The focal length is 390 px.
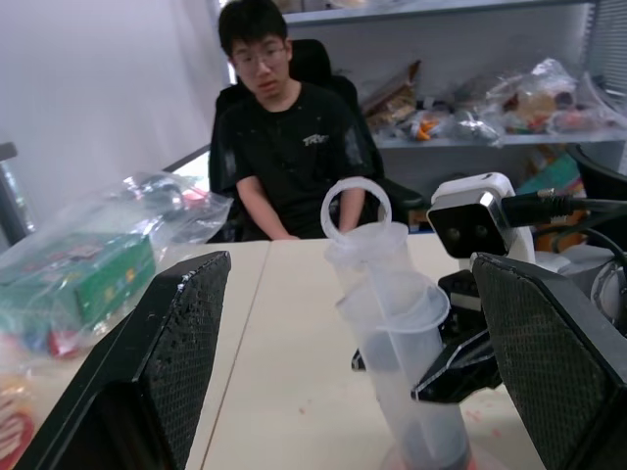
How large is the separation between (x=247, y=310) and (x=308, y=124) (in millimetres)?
693

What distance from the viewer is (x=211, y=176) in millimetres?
1257

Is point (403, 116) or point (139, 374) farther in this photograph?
point (403, 116)

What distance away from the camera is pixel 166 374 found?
0.064 metres

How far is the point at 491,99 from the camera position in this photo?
1383 mm

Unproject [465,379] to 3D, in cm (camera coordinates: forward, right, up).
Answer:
(17.5, 7.0, -6.5)

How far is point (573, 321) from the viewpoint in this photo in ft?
0.218

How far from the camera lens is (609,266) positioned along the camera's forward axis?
0.859 feet

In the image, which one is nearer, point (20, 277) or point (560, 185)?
point (20, 277)

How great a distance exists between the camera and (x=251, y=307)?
20.84 inches

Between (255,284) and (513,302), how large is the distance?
0.517 meters

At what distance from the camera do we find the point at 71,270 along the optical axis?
1.560 feet

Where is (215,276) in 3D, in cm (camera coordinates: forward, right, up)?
(9.3, -2.3, -1.0)

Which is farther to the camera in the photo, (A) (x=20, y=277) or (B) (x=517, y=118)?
(B) (x=517, y=118)

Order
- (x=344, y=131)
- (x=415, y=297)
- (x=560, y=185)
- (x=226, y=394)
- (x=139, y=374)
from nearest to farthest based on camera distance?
(x=139, y=374) → (x=415, y=297) → (x=226, y=394) → (x=344, y=131) → (x=560, y=185)

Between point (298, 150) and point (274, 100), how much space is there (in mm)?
148

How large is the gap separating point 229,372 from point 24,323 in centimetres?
26.9

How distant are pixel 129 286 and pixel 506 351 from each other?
54.0 cm

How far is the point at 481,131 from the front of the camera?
1.355m

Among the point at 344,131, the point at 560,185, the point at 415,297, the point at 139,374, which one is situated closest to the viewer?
the point at 139,374

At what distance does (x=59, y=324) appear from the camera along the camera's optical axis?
452 millimetres

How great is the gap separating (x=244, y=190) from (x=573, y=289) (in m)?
1.099

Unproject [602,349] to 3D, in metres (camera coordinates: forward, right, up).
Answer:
(0.061, 0.046, -0.018)
